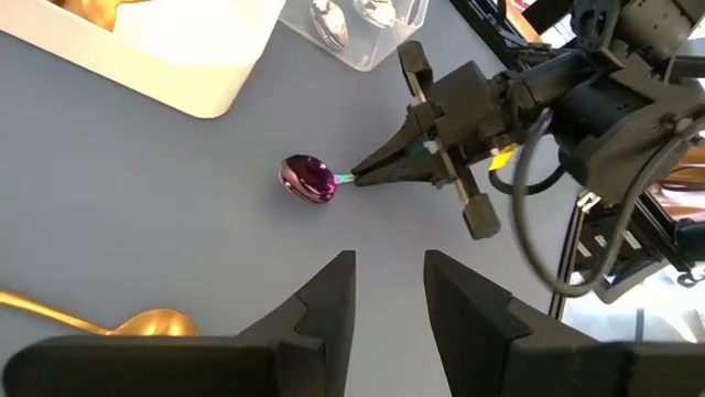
**Question:** Tool tip moves 4 in along its heading. Still short of the gold spoon seen at x=160, y=321 afterwards? Reply YES or NO.
**Answer:** NO.

**Question:** from the fingertips, is the iridescent spoon seen at x=306, y=178 under 4 in away
Reply YES or NO.
**Answer:** NO.

**Question:** For a straight-on approach to the gold spoon seen at x=160, y=321, what lateral and vertical repositioning does the gripper need first, in inches? A rough figure will do.
**Answer:** 5 in left, 3 in down.

